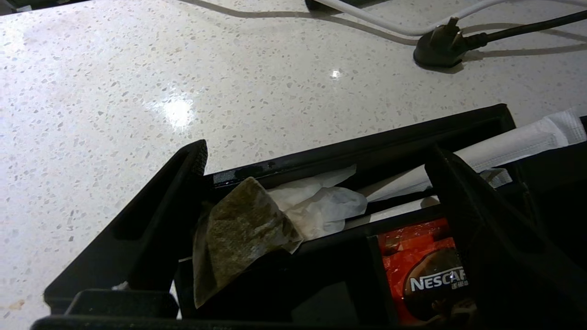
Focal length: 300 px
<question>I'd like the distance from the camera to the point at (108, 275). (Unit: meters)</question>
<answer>0.064 m</answer>
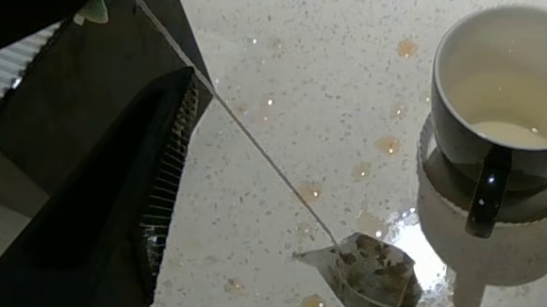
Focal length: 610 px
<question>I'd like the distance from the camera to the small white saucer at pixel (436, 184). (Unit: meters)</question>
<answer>0.357 m</answer>
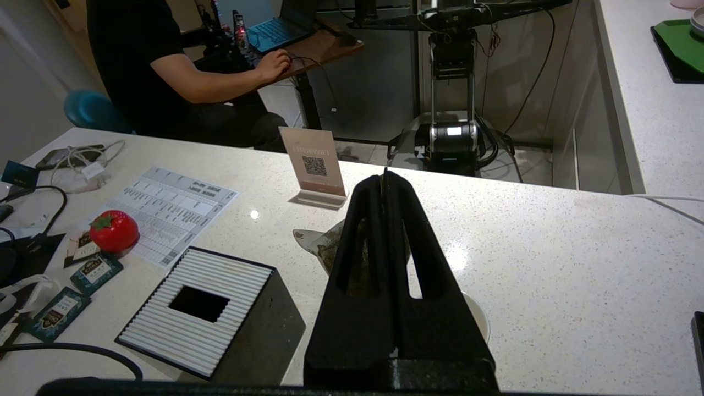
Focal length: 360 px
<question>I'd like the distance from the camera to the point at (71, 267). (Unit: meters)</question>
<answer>0.700 m</answer>
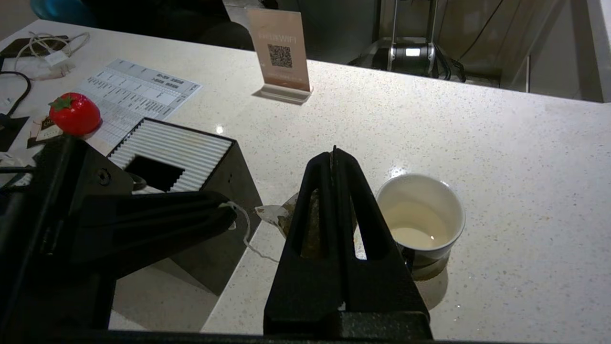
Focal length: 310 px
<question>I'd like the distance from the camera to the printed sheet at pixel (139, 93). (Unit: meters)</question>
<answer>0.666 m</answer>
